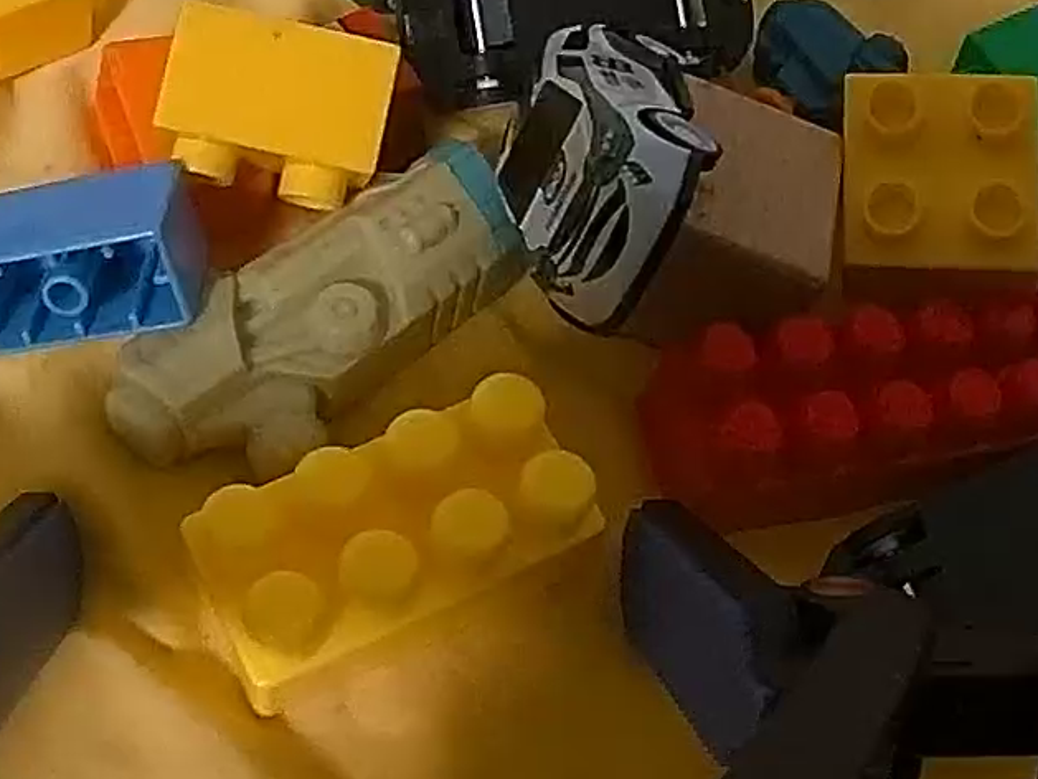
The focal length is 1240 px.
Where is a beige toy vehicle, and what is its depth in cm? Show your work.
Location: (337, 306)
Endpoints: (142, 456), (501, 192)
Size in the image = √((501 − 142)² + (456 − 192)²) = 446 px
True size ≈ 5.9 cm
Distance from the camera = focal length × true size ÷ size in the image = 1240 × 5.9 ÷ 446 = 16.4 cm
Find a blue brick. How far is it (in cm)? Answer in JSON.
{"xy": [73, 256], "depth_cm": 15.6}
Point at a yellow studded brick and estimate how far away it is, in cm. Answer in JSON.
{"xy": [395, 545], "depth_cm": 13.5}
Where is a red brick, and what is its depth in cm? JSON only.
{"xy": [865, 396], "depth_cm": 15.2}
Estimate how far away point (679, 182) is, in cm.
14.4
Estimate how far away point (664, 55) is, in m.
0.174
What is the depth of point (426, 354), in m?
0.169
